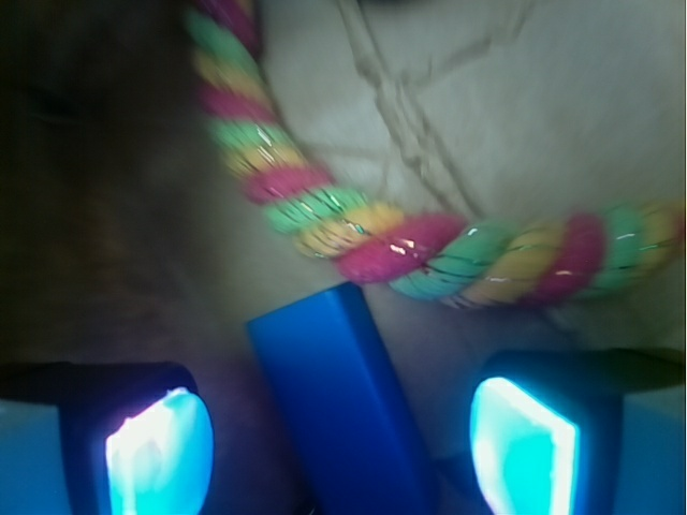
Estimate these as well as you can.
1. What distance is the point at 391,283 from the camera at? Reply in plain English.
I'd say 2.9 inches.
2. How far are the glossy deep-blue rectangular block near 345,412 and the point at 72,152 from each other? Reply in plain English.
Roughly 4.8 inches.
3. Could you work out the distance between the point at 185,56 and the point at 601,102? Reply in plain English.
Approximately 4.8 inches.
4. Looking at this photo, what's the depth of the glossy deep-blue rectangular block near 345,412? Reply in plain English.
Somewhere near 3.6 inches.
5. What distance is the point at 307,282 from the camera at? Reply in plain English.
Roughly 4.2 inches.
6. Give me the depth of the point at 72,152. Reply in plain English.
Around 4.5 inches.
7. What distance is the point at 601,102 from the camera at? Reply in plain English.
It's roughly 3.4 inches from the lens.
8. Tell me the distance between the point at 307,282 and the point at 237,245. Reply in plain English.
Just about 1.0 inches.
